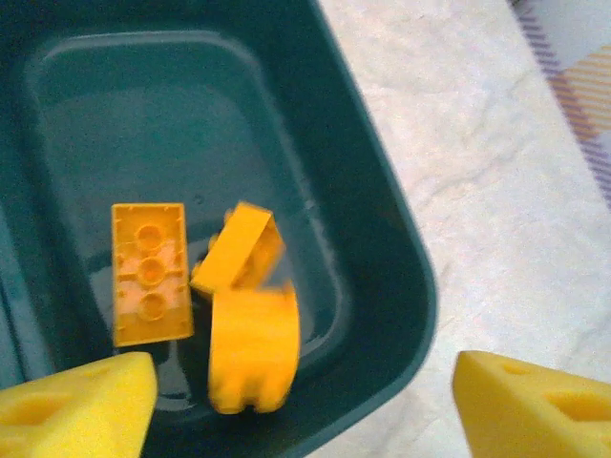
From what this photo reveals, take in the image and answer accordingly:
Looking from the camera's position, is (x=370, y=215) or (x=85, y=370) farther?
(x=370, y=215)

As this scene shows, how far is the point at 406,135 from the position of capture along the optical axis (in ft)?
0.958

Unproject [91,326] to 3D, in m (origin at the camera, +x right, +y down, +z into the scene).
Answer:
(-0.096, 0.045, 0.171)

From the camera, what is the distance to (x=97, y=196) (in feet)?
0.627

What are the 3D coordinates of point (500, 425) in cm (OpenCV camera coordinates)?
(3.9, 3.8, 7.3)

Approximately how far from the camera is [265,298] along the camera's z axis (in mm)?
160

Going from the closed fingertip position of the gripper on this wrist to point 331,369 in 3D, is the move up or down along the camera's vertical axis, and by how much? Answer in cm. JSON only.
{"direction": "down", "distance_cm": 3.9}

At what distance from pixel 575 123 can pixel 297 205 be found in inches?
16.38

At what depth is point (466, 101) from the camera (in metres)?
0.333

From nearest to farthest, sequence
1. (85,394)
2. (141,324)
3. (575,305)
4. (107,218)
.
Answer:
1. (85,394)
2. (141,324)
3. (107,218)
4. (575,305)

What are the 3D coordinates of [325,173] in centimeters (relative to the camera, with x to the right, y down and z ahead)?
(1.5, -3.4, 22.3)

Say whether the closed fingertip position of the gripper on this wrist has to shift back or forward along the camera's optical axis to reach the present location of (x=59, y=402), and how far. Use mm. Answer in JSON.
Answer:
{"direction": "back", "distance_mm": 24}

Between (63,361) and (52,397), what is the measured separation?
69 millimetres

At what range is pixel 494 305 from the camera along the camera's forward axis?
11.04 inches

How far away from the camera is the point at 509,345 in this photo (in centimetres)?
27.5

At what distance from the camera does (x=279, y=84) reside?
0.237 m

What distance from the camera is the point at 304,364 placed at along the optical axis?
20.6cm

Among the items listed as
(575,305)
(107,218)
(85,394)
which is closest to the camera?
(85,394)

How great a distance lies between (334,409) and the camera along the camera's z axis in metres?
0.153

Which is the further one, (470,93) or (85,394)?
(470,93)

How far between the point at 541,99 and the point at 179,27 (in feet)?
1.177

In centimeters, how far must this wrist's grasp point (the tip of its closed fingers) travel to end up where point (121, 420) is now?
4.1

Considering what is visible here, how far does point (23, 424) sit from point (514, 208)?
0.348 metres

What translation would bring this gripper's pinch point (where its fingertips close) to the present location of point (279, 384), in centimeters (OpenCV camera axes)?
(-0.9, 2.7, 5.9)

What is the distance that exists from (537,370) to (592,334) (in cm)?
31.6

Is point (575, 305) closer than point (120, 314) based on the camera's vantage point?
No

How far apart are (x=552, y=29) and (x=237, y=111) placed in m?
0.434
